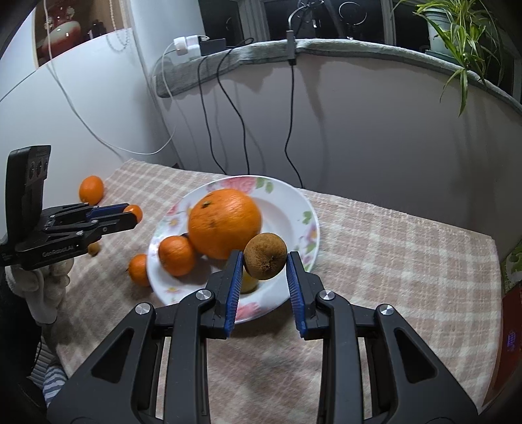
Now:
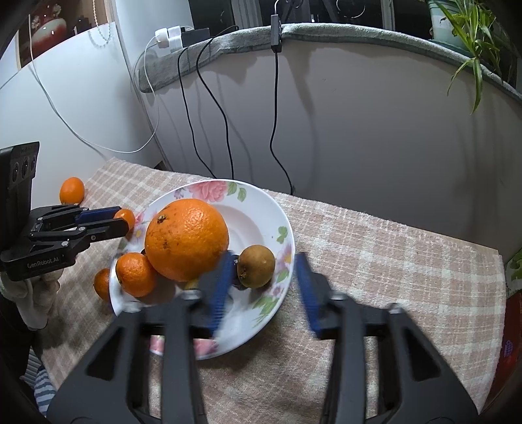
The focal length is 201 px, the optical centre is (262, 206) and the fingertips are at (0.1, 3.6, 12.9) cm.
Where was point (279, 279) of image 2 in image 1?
[308, 250]
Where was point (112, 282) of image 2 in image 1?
[151, 264]
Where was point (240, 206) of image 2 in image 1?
[268, 197]
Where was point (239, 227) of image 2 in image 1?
[267, 214]
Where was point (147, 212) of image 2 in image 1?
[181, 204]
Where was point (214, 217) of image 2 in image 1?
[252, 203]
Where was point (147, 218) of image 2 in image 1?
[182, 209]
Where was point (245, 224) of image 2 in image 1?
[273, 212]
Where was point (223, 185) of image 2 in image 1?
[252, 180]
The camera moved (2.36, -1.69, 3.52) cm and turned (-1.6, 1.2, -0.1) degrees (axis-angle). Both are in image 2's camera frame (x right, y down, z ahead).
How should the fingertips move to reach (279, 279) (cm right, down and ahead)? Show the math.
Same point in image 1: (308, 250)
Lens distortion: small
Corrected for the turn = (308, 250) rotated by (1.6, -1.2, 0.1) degrees = (303, 244)
Shift in y = 244 - 279 = -35 px
Pixels from centre = 244 - 206 = 38 px
Depth = (focal length * move down - pixels from centre * move ahead) / shift = (201 * (-1.69) - 38 * 3.52) / (-35) = (-339.69 - 133.76) / (-35) = -473.45 / (-35) = 13.5 cm
Right of the camera ≈ 1.2 cm
Down from the camera ≈ 5.2 cm
Offset = (right, down, depth) - fingertips = (1.2, 5.2, 13.5) - (0.1, 3.6, 12.9) = (1.1, 1.6, 0.6) cm
Would closing now pinch that exact spot? maybe
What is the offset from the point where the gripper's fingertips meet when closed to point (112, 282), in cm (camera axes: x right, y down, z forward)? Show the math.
Same point in image 1: (151, 264)
Lens distortion: too large to triangulate
Estimated depth ≈ 14.0 cm
Right of the camera ≈ -14.1 cm
Down from the camera ≈ 7.2 cm
Offset = (right, down, depth) - fingertips = (-14.1, 7.2, 14.0) - (0.1, 3.6, 12.9) = (-14.2, 3.6, 1.1) cm
Would closing now pinch that exact spot? no
